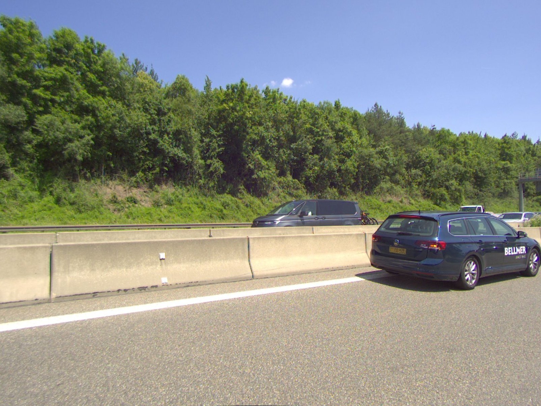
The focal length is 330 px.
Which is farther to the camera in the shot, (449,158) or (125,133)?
(449,158)

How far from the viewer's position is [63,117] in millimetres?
28819

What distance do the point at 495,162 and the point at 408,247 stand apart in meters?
85.0

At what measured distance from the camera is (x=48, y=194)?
27.6 meters

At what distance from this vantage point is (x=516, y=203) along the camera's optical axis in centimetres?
6366

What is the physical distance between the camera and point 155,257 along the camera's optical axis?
583cm

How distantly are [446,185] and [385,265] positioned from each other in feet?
205

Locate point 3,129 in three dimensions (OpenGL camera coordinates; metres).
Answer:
(-22.48, 5.93, -27.09)

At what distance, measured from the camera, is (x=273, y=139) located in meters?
47.4

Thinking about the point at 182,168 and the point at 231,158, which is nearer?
the point at 182,168

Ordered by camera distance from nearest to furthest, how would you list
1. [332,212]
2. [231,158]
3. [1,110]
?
[332,212]
[1,110]
[231,158]

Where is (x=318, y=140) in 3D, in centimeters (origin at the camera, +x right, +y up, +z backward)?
(693, 866, -4863)

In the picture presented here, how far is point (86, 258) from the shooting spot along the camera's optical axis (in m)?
5.23

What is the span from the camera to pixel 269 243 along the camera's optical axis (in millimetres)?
7170

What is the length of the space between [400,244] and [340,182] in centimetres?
4390

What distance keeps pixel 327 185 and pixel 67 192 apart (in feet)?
106

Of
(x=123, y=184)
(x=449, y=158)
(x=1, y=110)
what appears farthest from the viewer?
(x=449, y=158)

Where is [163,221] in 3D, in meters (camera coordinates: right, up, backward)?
(-8.18, -1.33, -25.11)

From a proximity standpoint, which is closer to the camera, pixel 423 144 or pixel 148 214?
pixel 148 214

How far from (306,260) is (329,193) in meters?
40.4

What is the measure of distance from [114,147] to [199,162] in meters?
9.13

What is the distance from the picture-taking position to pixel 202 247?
635 centimetres

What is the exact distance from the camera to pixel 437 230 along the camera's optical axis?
6.14 metres
